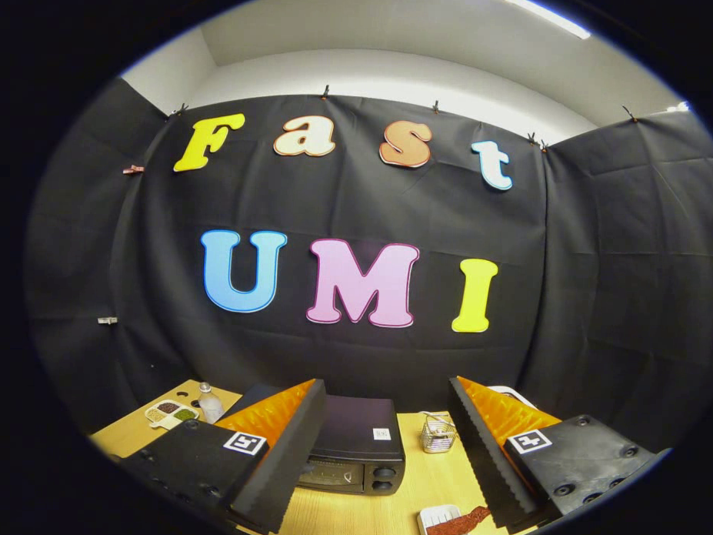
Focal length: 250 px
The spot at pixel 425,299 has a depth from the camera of 825 millimeters.
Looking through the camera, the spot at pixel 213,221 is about 818 millimeters away.
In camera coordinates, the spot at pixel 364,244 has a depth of 835 millimeters.
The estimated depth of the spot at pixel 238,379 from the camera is 773 millimeters.
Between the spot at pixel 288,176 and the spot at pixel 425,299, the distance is 702 millimeters.
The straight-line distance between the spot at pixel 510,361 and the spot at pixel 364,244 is 798 millimeters.
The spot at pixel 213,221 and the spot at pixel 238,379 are 666 millimeters apart.
